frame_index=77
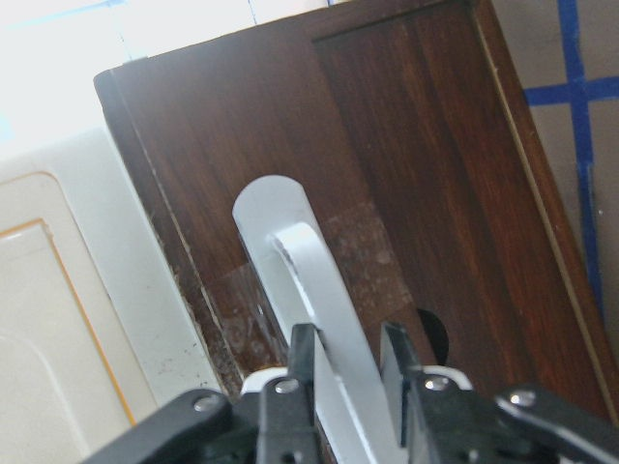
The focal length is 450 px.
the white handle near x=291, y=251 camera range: 6.6 inches
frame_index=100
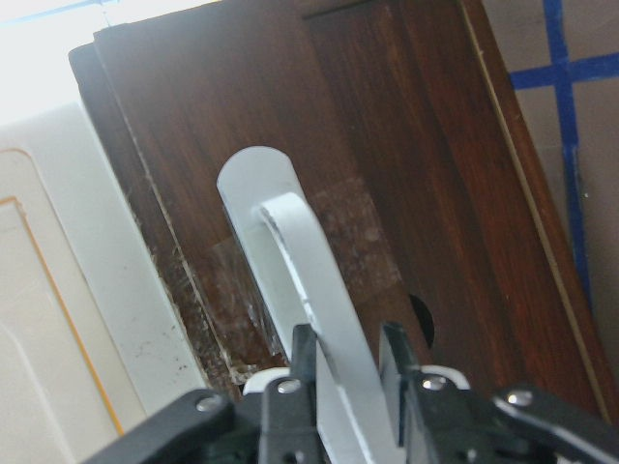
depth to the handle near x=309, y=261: 6.5 inches
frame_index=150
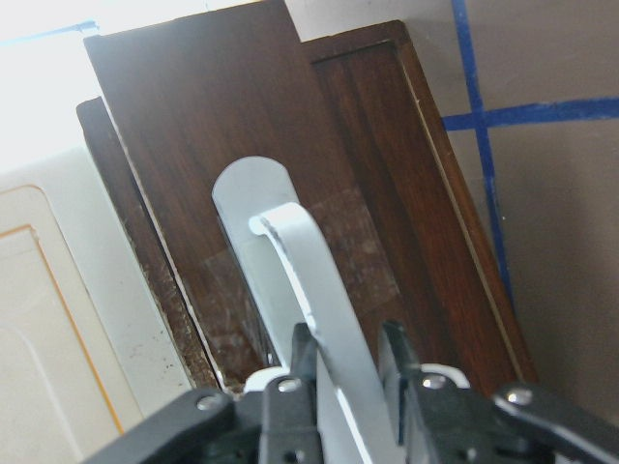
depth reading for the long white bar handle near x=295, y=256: 5.7 inches
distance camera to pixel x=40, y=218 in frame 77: 7.5 inches
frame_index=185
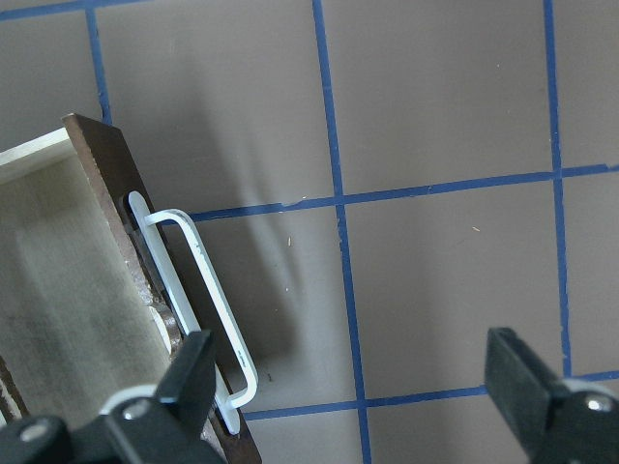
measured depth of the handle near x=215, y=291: 13.5 inches
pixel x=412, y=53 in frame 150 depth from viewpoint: 11.5 inches
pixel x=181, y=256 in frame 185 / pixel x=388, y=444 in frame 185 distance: 12.6 inches
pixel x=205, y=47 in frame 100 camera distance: 7.7 inches
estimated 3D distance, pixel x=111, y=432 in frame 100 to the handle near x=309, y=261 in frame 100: 4.6 inches
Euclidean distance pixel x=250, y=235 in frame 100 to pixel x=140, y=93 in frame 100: 3.0 inches
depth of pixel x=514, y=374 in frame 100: 9.6 inches
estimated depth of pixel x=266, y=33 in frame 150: 8.1 inches
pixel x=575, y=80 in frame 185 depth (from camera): 18.8 inches
